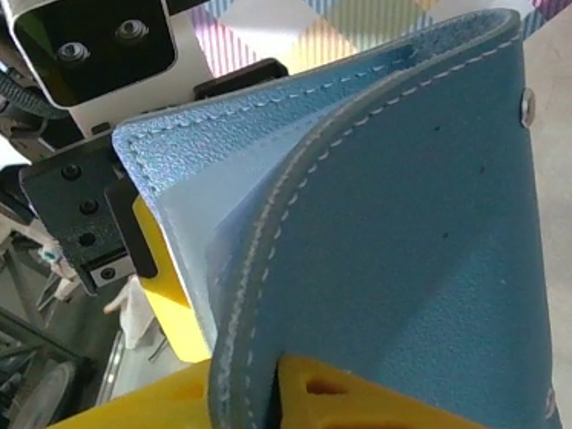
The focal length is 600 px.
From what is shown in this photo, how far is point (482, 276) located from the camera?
0.465ft

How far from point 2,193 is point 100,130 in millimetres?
361

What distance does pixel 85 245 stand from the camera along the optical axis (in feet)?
0.701

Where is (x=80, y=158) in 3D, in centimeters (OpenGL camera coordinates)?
(-6.7, 1.8, -19.2)

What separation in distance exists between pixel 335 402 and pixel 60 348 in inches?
142.03

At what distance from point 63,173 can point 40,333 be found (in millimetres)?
3534

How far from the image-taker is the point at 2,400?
3385mm

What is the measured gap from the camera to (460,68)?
11.5 centimetres

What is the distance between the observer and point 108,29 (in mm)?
163

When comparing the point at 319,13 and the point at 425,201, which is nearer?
the point at 425,201

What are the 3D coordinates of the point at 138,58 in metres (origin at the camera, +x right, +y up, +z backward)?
(-0.045, 0.047, -0.177)

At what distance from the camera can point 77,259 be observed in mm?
217

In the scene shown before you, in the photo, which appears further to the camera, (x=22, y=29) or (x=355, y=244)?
(x=22, y=29)

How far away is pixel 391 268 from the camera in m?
0.121

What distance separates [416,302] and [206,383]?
61 millimetres

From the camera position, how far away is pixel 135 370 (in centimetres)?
92.9

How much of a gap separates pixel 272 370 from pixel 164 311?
0.289ft

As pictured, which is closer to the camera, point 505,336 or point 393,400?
point 393,400

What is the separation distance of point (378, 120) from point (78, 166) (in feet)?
0.404

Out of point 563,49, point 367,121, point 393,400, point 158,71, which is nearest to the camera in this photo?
point 393,400

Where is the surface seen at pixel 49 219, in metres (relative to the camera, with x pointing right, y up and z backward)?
(-0.081, -0.002, -0.202)

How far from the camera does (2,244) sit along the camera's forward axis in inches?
138.87

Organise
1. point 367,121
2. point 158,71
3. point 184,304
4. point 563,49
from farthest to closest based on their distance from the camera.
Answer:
point 563,49, point 158,71, point 184,304, point 367,121
